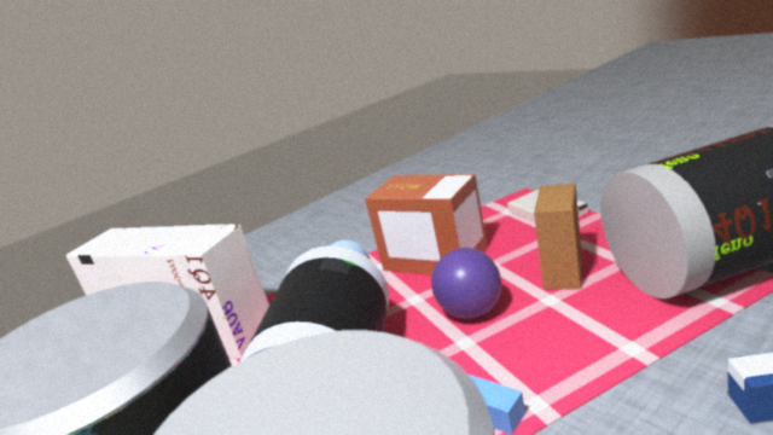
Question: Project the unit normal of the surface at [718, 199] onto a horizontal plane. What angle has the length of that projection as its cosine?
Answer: 40°.

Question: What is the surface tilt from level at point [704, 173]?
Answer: 25°.

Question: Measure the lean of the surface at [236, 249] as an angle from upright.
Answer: 0°.

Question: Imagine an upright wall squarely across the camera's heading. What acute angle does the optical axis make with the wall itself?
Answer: 67°.

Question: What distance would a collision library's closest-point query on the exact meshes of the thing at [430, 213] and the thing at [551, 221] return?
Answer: 4.5 centimeters.

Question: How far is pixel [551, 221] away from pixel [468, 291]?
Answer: 6.2 centimeters.

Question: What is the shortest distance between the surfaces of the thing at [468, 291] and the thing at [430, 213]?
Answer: 1.8 centimeters.

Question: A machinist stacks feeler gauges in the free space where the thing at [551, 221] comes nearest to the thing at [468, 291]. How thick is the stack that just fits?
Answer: 2.5 centimeters.

